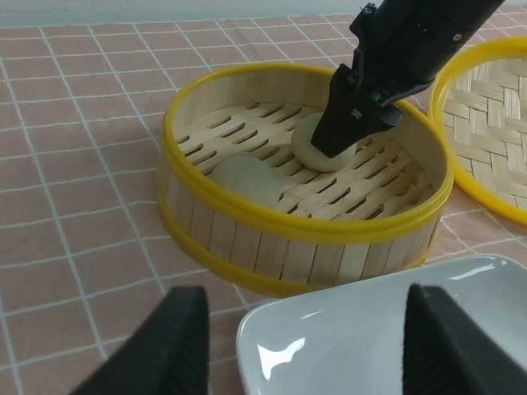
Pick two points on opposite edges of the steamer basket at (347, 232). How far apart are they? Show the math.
Physical size ~ 19.9 cm
Opposite edges: (160, 165), (446, 199)
Size in pixels = sqrt((446 - 160)**2 + (199 - 165)**2) = 288 px
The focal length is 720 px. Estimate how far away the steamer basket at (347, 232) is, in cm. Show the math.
Distance from the camera = focal length * physical size / size in pixels = 720 * 19.9 / 288 = 49.7 cm
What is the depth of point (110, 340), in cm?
42.5
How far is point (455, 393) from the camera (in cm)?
8.7
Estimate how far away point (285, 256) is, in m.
0.46
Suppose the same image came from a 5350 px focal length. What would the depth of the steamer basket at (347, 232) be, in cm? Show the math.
Distance from the camera = focal length * physical size / size in pixels = 5350 * 19.9 / 288 = 369.7 cm
